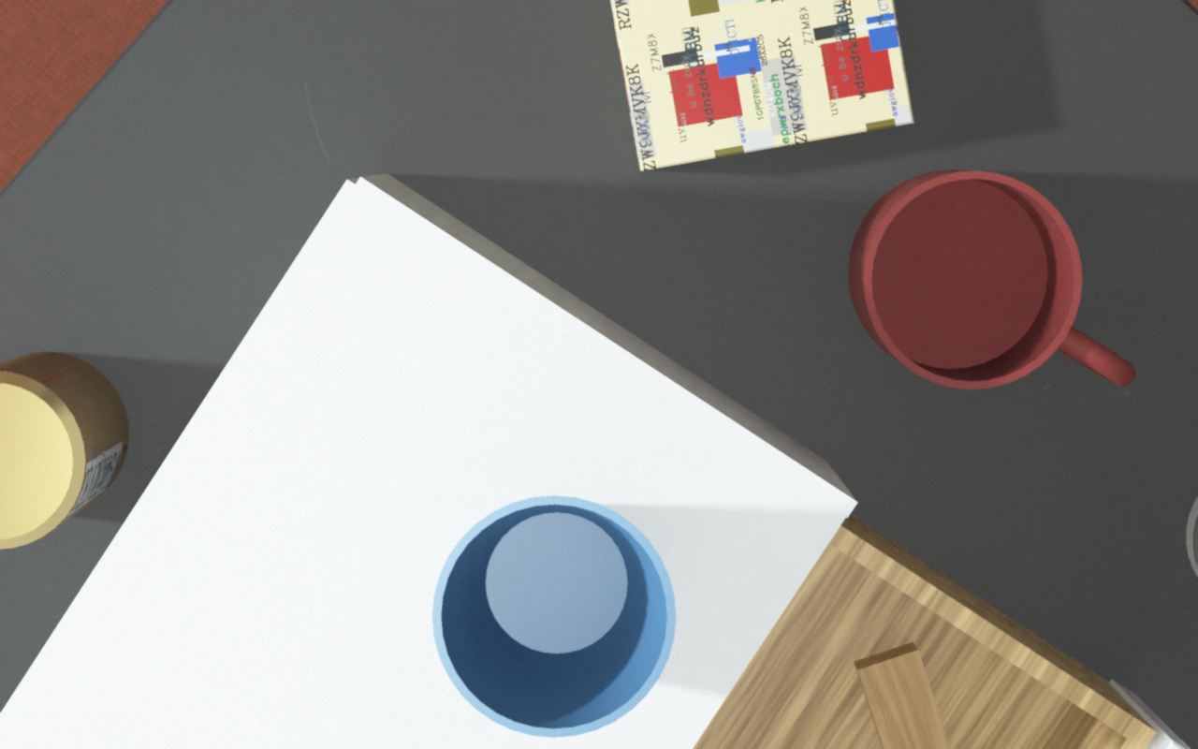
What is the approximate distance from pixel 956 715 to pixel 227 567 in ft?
1.061

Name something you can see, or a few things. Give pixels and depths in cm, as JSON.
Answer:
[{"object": "cup", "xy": [554, 616], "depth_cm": 115.6}]

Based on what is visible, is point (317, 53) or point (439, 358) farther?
point (317, 53)

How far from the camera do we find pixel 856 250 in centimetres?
127.8

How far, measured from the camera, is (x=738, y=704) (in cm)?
130.8

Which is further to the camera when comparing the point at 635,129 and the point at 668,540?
the point at 635,129

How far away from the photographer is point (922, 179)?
125.9 cm

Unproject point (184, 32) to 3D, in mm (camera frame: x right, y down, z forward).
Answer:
(-166, -137, 1299)

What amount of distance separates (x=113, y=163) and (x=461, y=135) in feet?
0.461

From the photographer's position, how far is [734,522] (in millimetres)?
1158

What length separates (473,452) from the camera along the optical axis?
115.6 centimetres

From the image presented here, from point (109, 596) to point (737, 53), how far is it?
0.324 meters

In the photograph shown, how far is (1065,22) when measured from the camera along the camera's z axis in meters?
1.300

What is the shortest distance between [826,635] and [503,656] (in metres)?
0.216

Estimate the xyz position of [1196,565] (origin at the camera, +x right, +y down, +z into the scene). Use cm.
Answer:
(24.0, 7.6, 130.0)

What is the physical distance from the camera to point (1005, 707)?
130.9cm

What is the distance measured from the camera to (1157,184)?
4.279ft
